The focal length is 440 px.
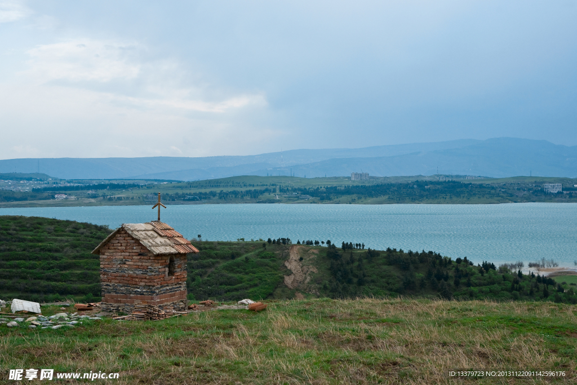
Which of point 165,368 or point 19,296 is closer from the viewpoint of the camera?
point 165,368

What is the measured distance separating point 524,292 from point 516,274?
24.7ft

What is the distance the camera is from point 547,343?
11.0 meters

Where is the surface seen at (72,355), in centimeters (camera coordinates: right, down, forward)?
(-481, 365, 972)

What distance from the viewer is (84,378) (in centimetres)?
817

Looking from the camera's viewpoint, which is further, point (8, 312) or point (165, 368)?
point (8, 312)

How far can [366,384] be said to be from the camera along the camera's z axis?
805cm

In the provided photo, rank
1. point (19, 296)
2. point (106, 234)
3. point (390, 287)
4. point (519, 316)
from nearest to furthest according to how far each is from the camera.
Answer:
point (519, 316) < point (19, 296) < point (390, 287) < point (106, 234)

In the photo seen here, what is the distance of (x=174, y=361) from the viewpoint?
9.18 meters

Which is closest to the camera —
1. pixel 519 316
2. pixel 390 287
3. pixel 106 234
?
pixel 519 316

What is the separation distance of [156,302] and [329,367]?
9.22 meters

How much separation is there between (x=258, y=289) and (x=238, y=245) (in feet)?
55.1

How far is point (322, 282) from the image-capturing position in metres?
49.2

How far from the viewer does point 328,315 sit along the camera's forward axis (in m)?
16.1

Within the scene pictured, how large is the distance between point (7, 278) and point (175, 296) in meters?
29.2

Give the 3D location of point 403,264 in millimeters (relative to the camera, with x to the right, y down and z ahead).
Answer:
(13556, 8527, 51469)

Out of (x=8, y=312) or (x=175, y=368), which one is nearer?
(x=175, y=368)

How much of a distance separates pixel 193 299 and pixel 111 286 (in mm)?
19104

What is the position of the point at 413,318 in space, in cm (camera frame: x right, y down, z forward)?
(443, 444, 1540)

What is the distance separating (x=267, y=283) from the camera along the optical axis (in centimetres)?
4603

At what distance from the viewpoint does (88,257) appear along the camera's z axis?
46.3 m

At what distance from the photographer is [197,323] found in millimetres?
13984

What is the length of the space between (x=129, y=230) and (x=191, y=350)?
7491mm
